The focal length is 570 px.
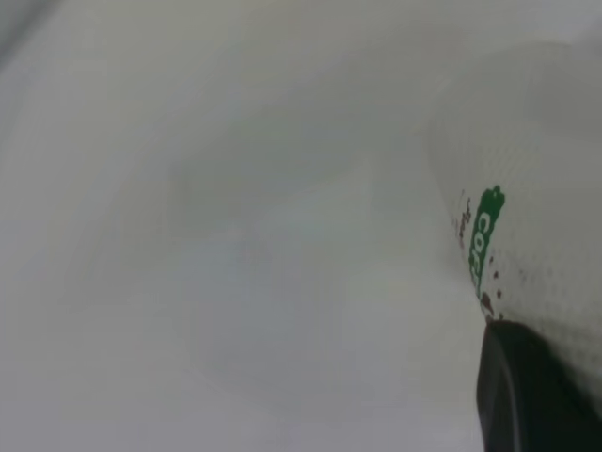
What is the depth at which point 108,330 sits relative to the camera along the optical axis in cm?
39.1

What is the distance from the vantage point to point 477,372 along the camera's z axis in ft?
0.387

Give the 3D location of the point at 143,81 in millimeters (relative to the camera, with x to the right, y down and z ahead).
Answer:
(-96, -89, 339)

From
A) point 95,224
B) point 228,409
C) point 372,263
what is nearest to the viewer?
point 372,263

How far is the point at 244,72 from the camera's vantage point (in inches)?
11.99

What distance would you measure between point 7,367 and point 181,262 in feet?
0.686

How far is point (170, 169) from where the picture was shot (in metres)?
0.341

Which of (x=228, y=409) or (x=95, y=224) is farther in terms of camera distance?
(x=95, y=224)

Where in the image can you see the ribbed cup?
[535, 207]

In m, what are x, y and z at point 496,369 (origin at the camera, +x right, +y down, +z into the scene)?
(0.035, 0.026, 0.109)

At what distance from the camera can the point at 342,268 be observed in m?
0.297

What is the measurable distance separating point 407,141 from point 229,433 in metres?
0.210

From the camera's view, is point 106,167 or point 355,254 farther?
point 106,167

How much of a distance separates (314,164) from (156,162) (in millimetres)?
107

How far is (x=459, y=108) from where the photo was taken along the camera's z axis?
0.252 metres

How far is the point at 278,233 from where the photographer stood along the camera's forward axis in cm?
31.2

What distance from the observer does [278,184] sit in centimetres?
30.6

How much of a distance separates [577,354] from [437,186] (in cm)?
16.5
